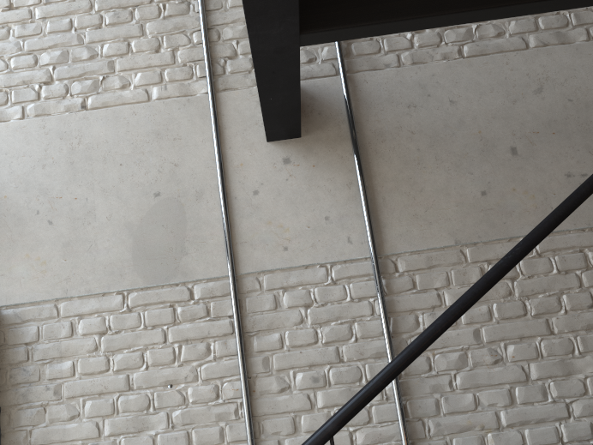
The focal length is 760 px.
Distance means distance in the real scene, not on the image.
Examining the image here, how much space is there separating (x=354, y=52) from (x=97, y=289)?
146 centimetres

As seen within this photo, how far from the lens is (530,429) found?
2.97m

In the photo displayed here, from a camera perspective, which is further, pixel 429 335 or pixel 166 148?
pixel 166 148

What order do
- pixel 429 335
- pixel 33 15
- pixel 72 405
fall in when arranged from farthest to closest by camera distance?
pixel 33 15
pixel 72 405
pixel 429 335

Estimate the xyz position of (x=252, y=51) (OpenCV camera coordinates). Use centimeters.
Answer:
(-13, -50, 220)

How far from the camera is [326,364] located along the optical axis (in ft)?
9.93

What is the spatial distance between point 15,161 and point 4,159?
50 millimetres

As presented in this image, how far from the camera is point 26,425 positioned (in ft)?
9.80

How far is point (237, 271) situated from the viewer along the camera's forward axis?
308 centimetres

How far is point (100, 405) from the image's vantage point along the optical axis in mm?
2996

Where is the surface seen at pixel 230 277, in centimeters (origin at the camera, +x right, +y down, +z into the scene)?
(-26, 22, 305)

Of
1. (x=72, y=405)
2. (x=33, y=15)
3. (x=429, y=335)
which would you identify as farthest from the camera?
(x=33, y=15)

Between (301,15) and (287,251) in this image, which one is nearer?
(301,15)

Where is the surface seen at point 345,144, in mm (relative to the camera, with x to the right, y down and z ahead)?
(206, -326, 3163)

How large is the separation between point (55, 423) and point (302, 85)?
5.50 feet

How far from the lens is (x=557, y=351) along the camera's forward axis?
3.02m

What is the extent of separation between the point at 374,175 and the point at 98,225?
3.79ft

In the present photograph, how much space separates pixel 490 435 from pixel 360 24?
1.67 meters

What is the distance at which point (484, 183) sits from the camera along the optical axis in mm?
3127

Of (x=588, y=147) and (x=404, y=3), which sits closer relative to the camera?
(x=404, y=3)

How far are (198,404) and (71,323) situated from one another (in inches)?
23.5

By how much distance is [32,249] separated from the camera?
310 centimetres

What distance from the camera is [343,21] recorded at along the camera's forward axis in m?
2.16
